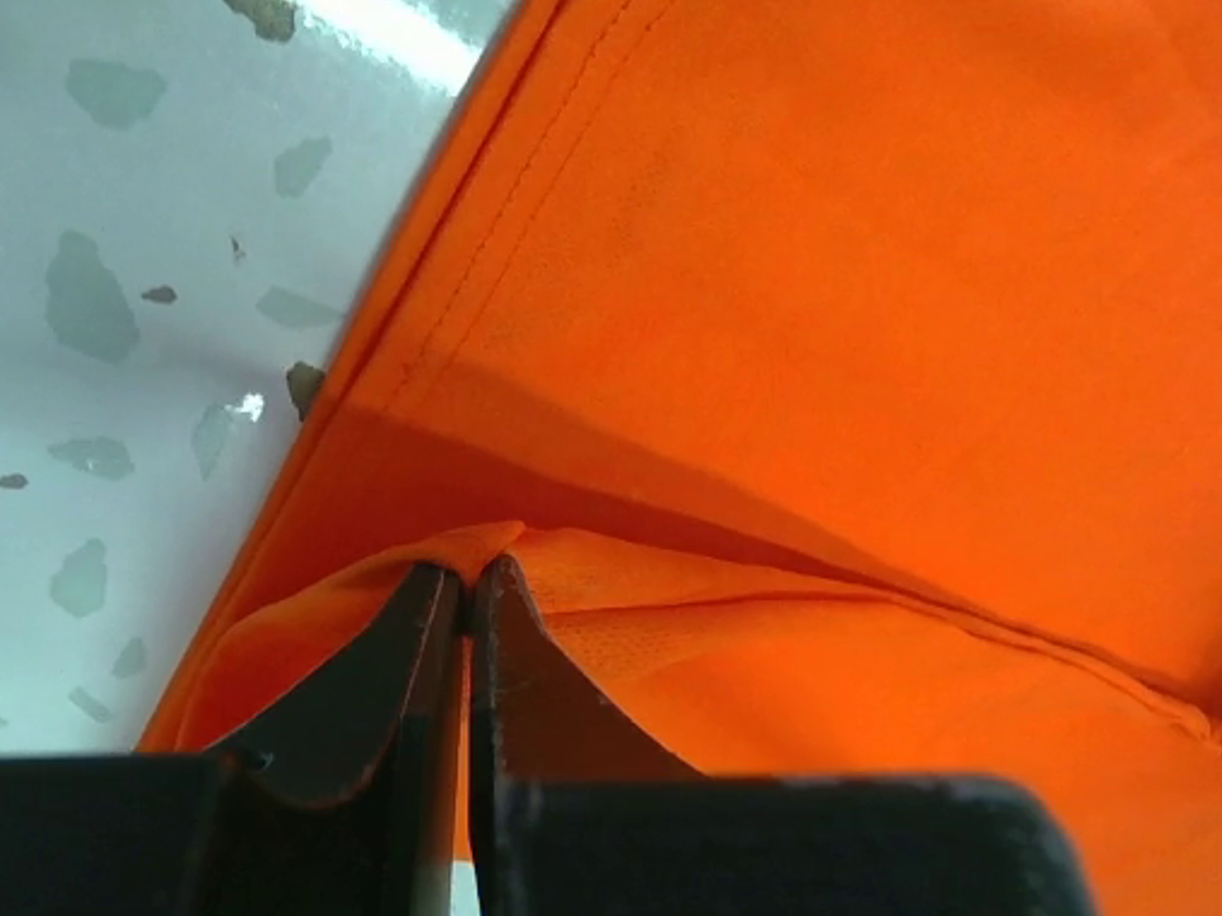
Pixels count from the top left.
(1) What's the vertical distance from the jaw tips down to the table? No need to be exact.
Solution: 43 millimetres
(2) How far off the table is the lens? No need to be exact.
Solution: 158 millimetres
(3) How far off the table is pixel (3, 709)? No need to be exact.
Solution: 0 millimetres
